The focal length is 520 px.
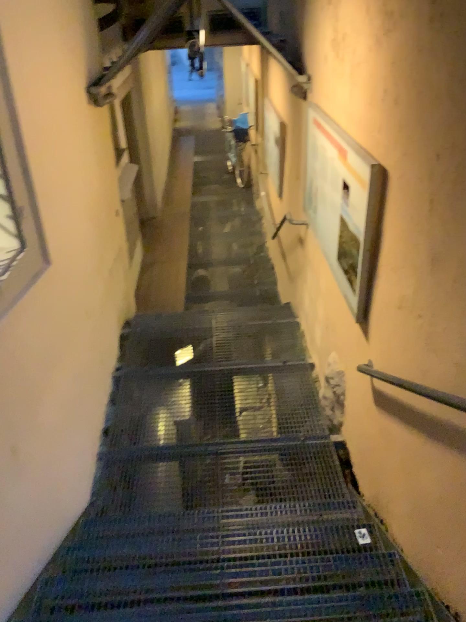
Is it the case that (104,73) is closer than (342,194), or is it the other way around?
(342,194)

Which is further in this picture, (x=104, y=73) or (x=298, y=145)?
(x=298, y=145)

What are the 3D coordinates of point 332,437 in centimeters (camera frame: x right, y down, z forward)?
(72, 95, 370)

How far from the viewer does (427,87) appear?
1.94 meters

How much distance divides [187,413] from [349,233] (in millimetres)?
1858

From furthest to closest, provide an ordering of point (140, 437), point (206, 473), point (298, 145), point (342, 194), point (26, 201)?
point (298, 145) > point (140, 437) > point (206, 473) > point (342, 194) > point (26, 201)

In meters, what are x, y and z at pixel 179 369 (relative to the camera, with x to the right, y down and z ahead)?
(-0.45, 0.56, 4.45)

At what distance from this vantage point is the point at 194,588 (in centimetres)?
232

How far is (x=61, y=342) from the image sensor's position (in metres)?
3.13

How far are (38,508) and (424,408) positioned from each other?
194 centimetres

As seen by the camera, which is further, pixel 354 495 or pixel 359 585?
pixel 354 495

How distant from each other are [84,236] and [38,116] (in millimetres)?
1059

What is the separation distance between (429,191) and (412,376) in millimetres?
793

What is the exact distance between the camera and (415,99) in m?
2.06

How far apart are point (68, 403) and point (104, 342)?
1.12m

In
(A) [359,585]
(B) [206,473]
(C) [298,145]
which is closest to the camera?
(A) [359,585]

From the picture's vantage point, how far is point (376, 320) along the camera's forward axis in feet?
9.00

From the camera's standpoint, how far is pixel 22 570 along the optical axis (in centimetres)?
242

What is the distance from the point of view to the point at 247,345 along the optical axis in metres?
4.72

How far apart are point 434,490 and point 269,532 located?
3.35 feet

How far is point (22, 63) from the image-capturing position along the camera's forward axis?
270 cm

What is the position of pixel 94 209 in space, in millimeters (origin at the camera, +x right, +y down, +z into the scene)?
(-1096, -760, 4148)

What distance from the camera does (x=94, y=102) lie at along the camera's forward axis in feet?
13.4
